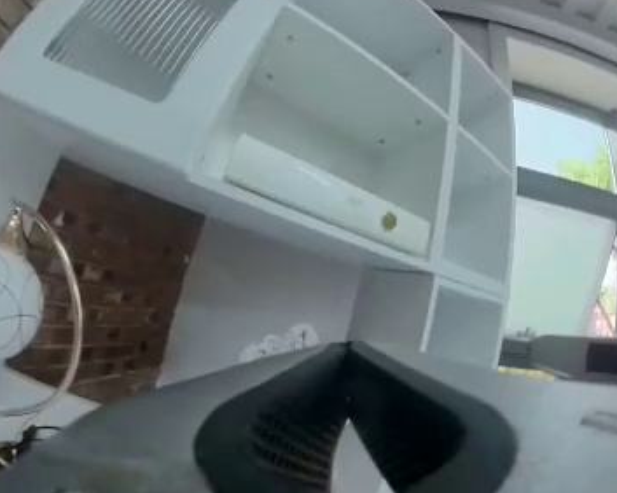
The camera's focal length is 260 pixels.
Query: Estimate how far from the lens point x=416, y=261 is.
(A) 1.436 m (B) 0.395 m (C) 0.753 m
Result: (B) 0.395 m
Query: Estimate how far from the lens point x=556, y=303 is.
(A) 0.942 m (B) 0.533 m (C) 1.665 m
Result: (A) 0.942 m
Query: Estimate how far from the lens point x=151, y=124 is.
(A) 0.424 m (B) 0.129 m (C) 0.234 m
Result: (C) 0.234 m
Query: Estimate how far from the lens point x=193, y=194 is.
(A) 0.158 m (B) 0.704 m (C) 0.075 m (D) 0.334 m
Result: (D) 0.334 m
Query: Estimate how far from the lens point x=327, y=294 is.
(A) 1.902 m (B) 0.897 m (C) 0.423 m
Result: (B) 0.897 m
Query: Estimate how far from the lens point x=453, y=81 is.
(A) 0.107 m (B) 0.223 m (C) 0.463 m
Result: (C) 0.463 m
